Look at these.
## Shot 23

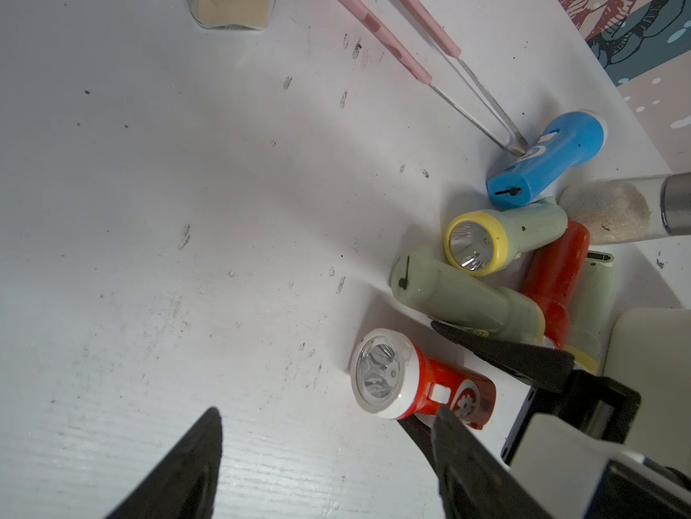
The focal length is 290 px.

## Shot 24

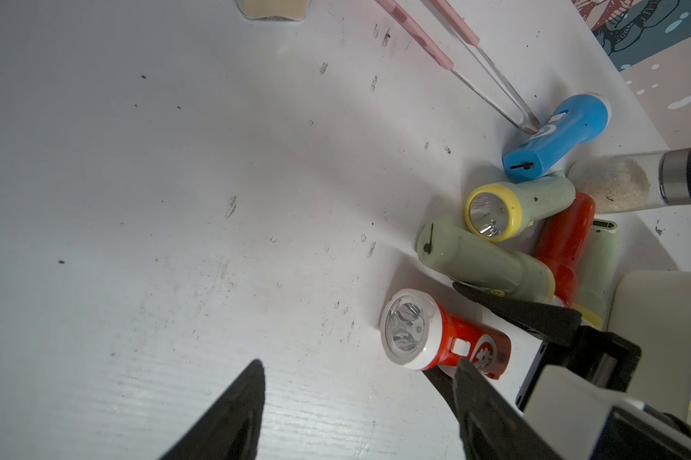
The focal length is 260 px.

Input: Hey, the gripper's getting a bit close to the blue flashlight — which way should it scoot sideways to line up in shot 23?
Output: right
